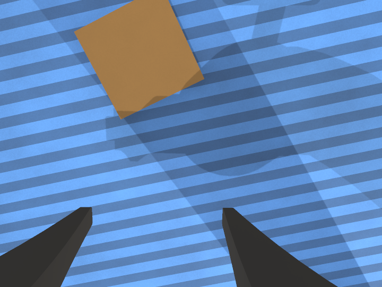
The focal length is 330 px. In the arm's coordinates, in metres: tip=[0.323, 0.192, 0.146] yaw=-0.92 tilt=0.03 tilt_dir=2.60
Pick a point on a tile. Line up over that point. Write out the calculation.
Tile: pixel (139, 54)
Spot straight below the gripper: (167, 171)
Error right in the image: about -0.016 m
Error up in the image: about 0.075 m
Image right, in the arm's axes = (cos(yaw), sin(yaw)) = (cos(-0.92), sin(-0.92)) = (0.606, -0.796)
Image up, in the arm's axes = (-sin(yaw), cos(yaw)) = (0.796, 0.606)
Move = error right * image right + error up * image up = -0.016 * (0.606, -0.796) + 0.075 * (0.796, 0.606) = (0.050, 0.058) m
Goal = tip + move = (0.323, 0.192) + (0.050, 0.058) = (0.373, 0.250) m
Length of the move = sqrt(0.050^2 + 0.058^2) = 0.077 m
Lined up already (within 0.02 m)? 0.077 >= 0.02, so no
